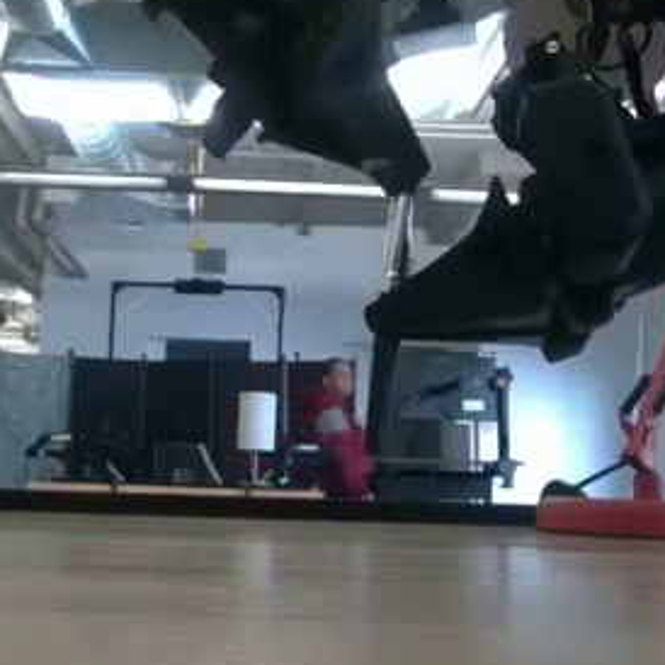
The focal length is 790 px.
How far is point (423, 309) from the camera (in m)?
0.338
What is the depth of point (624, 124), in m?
0.312
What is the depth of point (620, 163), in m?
0.248
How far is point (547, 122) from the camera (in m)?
0.256
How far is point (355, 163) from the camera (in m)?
0.373
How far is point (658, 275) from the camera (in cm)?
32.0
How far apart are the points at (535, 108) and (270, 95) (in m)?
0.147
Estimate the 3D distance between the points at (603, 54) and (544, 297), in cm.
9.6
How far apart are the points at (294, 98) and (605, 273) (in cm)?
14.7
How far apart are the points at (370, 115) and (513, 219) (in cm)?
8.6
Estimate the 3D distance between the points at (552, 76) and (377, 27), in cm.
7.9
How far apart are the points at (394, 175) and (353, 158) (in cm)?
2.1
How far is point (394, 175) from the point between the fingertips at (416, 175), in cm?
1.0
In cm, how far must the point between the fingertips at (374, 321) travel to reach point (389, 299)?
1.6
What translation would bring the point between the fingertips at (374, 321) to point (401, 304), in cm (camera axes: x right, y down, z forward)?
0.9, -0.6, -1.5
